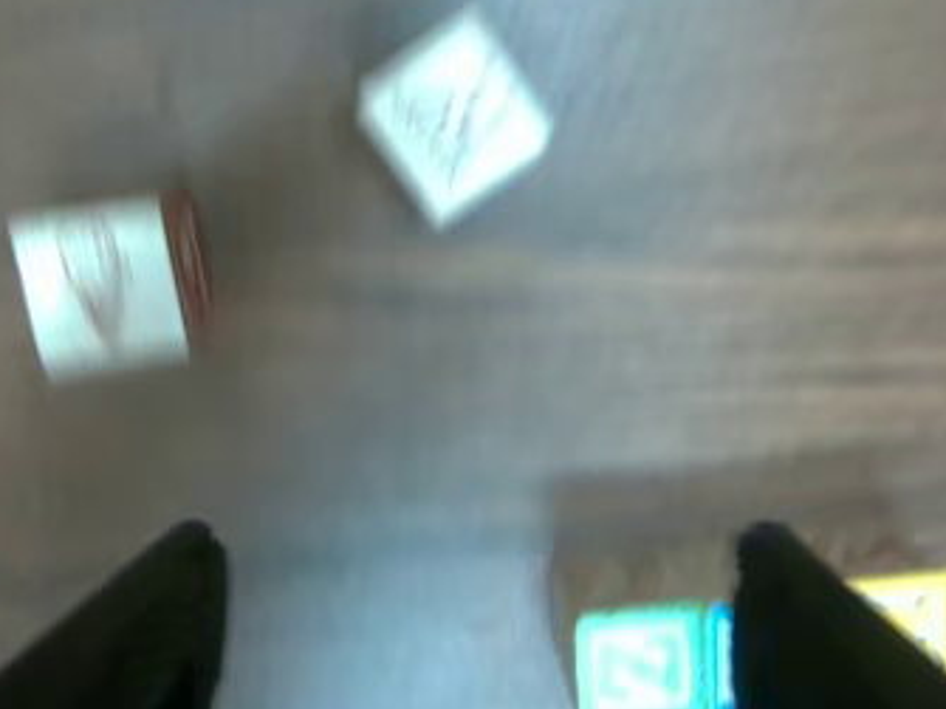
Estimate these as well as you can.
<question>What advance is still needed to bring the fingertips level with the yellow block seen at 910,597? A rough figure will do.</question>
<answer>84 mm or so.</answer>
<question>Homework: in the wrist camera image, how far above or below the gripper axis is the teal-sided cube seen at 642,642? A rough figure will do.</question>
<answer>97 mm down in the tool frame.</answer>
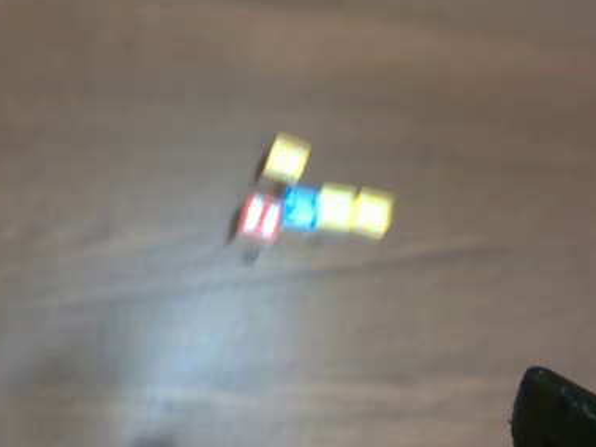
<question>What advance is still needed to bring the fingertips level with the pale yellow block seen at 335,212? A rough figure will do.</question>
<answer>307 mm or so.</answer>
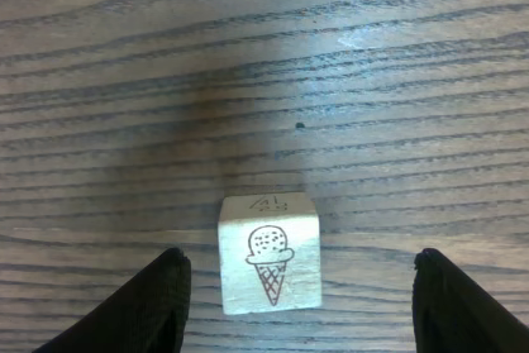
<question>What advance is still needed to bring the fingertips level with the wooden block seen at 267,222? A rough figure will do.</question>
<answer>26 mm or so.</answer>
